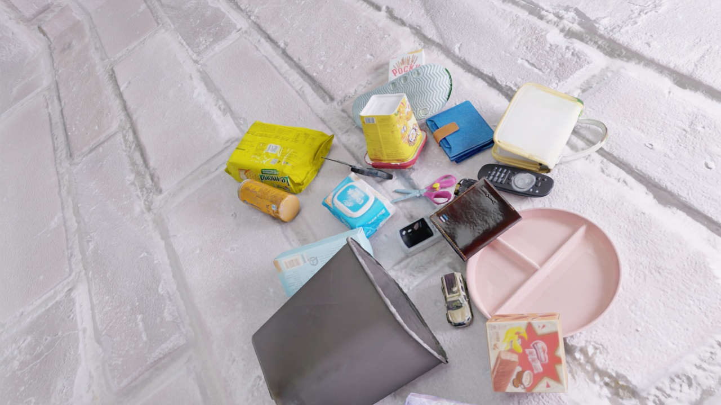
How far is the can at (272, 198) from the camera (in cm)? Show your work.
Edge pixels: (239, 185), (298, 213)
Real size ~ 14.0 cm
Size in pixels = sqrt((298 - 239)**2 + (213 - 185)**2) = 65 px
Focal length ~ 520 px
Distance = focal length * real size / size in pixels = 520 * 14.0 / 65 = 112.0 cm
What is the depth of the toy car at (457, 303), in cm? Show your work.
Edge pixels: (450, 272), (462, 327)
Real size ~ 8.9 cm
Size in pixels = sqrt((462 - 450)**2 + (327 - 272)**2) = 56 px
Distance = focal length * real size / size in pixels = 520 * 8.9 / 56 = 82.6 cm
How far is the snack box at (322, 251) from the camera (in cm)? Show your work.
Edge pixels: (279, 278), (366, 235)
Real size ~ 17.6 cm
Size in pixels = sqrt((366 - 279)**2 + (278 - 235)**2) = 97 px
Distance = focal length * real size / size in pixels = 520 * 17.6 / 97 = 94.4 cm
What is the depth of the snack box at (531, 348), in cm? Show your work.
Edge pixels: (489, 352), (565, 353)
Real size ~ 10.4 cm
Size in pixels = sqrt((565 - 489)**2 + (353 - 352)**2) = 76 px
Distance = focal length * real size / size in pixels = 520 * 10.4 / 76 = 71.2 cm
